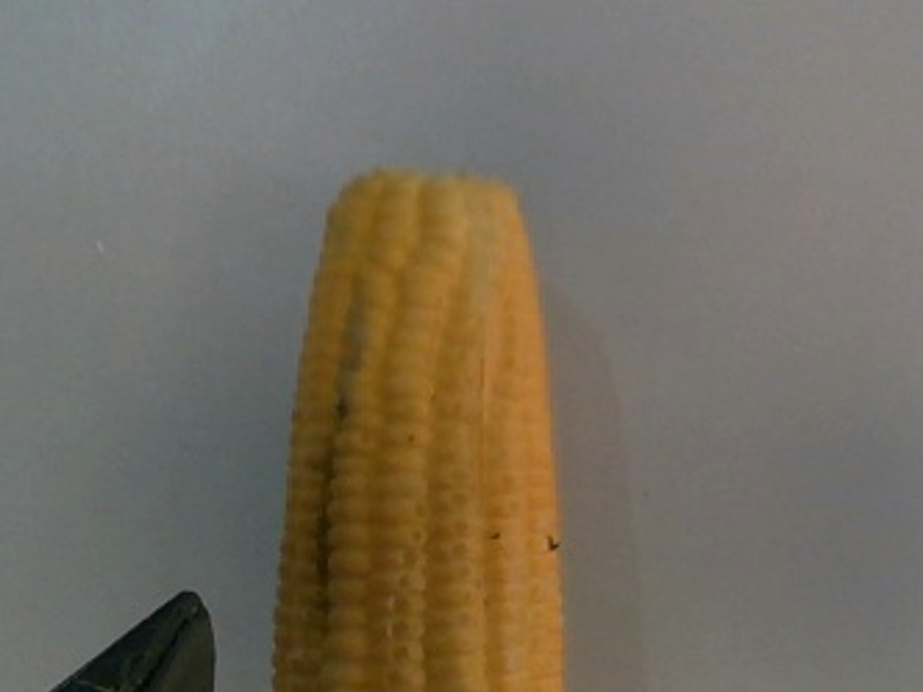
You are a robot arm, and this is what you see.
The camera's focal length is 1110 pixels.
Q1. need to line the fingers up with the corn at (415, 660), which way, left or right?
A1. Left.

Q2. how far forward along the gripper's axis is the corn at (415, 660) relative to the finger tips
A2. 50 mm.

